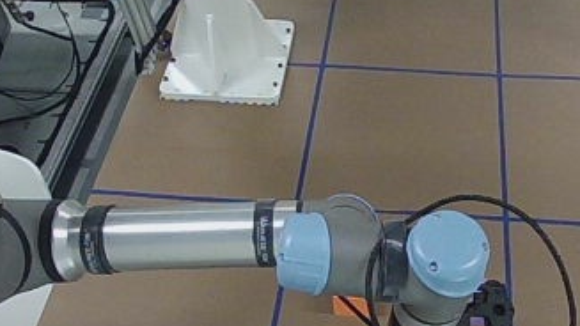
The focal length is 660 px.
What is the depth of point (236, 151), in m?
1.326
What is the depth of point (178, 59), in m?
1.457
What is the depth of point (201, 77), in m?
1.429
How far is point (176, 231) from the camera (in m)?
0.720
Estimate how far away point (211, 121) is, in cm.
137.6
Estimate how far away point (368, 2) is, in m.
1.616
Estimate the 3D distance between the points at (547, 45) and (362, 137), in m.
0.515
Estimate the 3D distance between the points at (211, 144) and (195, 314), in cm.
39.2
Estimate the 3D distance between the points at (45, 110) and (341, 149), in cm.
158.0
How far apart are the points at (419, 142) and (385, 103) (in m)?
0.130
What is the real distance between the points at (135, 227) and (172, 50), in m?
0.863
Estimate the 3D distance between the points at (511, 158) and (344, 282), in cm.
79.8
